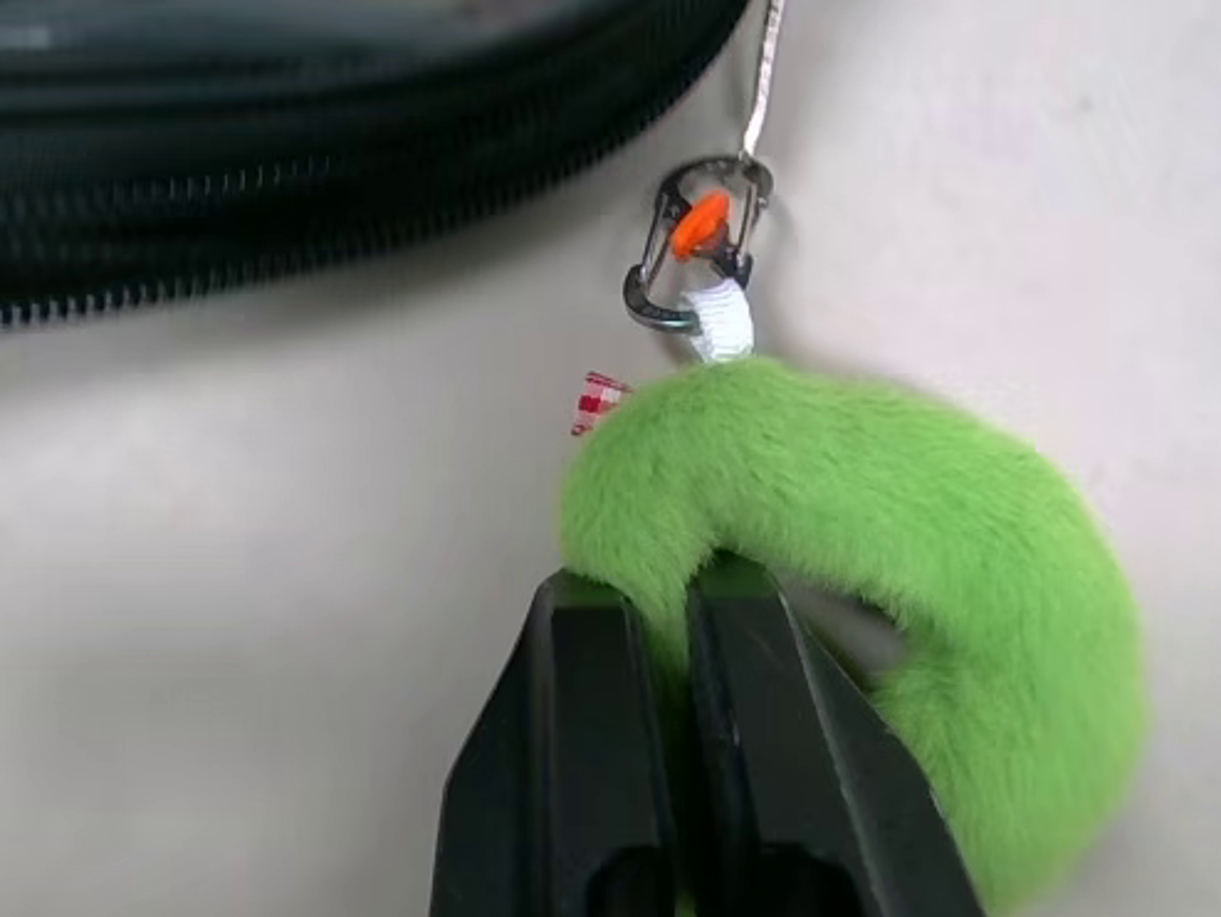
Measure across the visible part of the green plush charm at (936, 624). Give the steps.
True size ≈ 6.0 cm
Edge pixels: (628, 395), (1134, 772)
Apparent size = √((1134 − 628)² + (772 − 395)²) = 631 px
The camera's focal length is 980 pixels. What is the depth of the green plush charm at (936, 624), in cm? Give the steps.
Depth = focal length × true size / apparent size = 980 × 6.0 / 631 = 9.3 cm
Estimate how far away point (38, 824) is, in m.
0.102
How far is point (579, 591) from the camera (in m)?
0.082
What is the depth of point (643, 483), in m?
0.088
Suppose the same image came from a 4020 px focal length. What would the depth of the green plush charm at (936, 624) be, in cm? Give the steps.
Depth = focal length × true size / apparent size = 4020 × 6.0 / 631 = 38.2 cm
